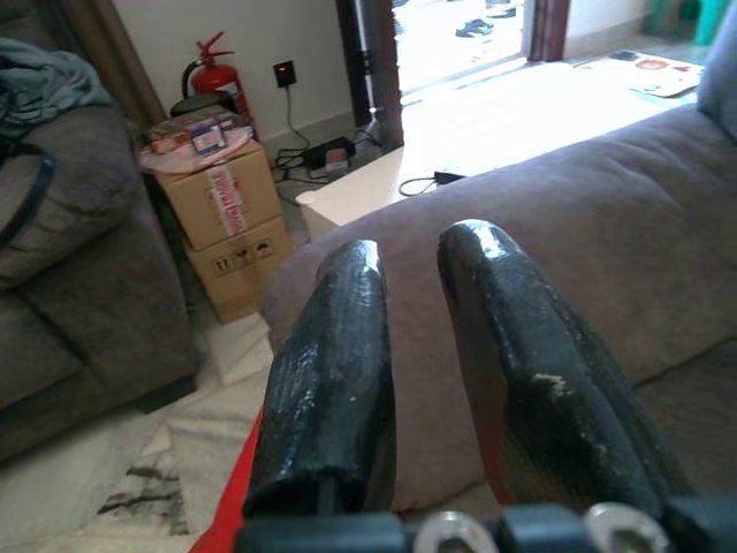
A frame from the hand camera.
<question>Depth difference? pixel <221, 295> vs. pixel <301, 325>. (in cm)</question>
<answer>Roughly 110.5 centimeters</answer>
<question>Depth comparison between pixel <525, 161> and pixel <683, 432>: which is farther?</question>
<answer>Pixel <525, 161></answer>
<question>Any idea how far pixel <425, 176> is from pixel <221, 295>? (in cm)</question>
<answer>Roughly 59.0 centimeters</answer>
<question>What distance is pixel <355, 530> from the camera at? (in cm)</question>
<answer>Roughly 5.3 centimeters</answer>
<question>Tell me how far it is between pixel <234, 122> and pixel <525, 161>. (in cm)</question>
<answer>Roughly 75.9 centimeters</answer>
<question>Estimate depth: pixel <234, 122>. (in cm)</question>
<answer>Roughly 109.1 centimeters</answer>
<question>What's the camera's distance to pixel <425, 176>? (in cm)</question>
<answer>Roughly 96.8 centimeters</answer>
